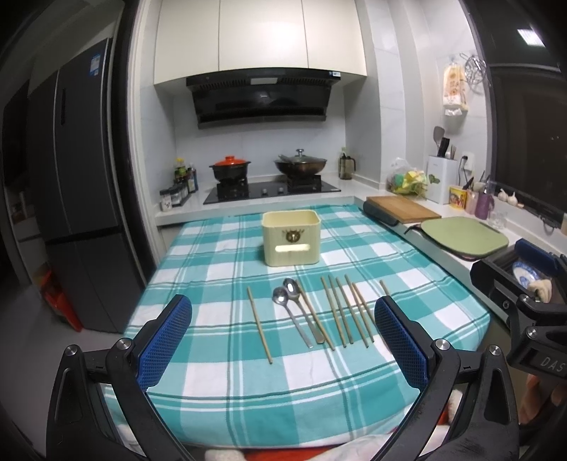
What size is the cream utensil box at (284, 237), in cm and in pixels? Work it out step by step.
Real span ~ 15.4 cm
Edges: (263, 239), (320, 236)
Span in pixels = sqrt((320 - 263)**2 + (239 - 236)**2) = 57 px
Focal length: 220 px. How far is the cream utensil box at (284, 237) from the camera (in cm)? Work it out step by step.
Distance from the camera = focal length * real span / span in pixels = 220 * 15.4 / 57 = 59.4 cm
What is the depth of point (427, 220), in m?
0.67
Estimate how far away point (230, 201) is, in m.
1.08
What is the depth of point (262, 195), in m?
1.14
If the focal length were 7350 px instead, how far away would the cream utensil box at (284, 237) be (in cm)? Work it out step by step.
Distance from the camera = focal length * real span / span in pixels = 7350 * 15.4 / 57 = 1985.8 cm
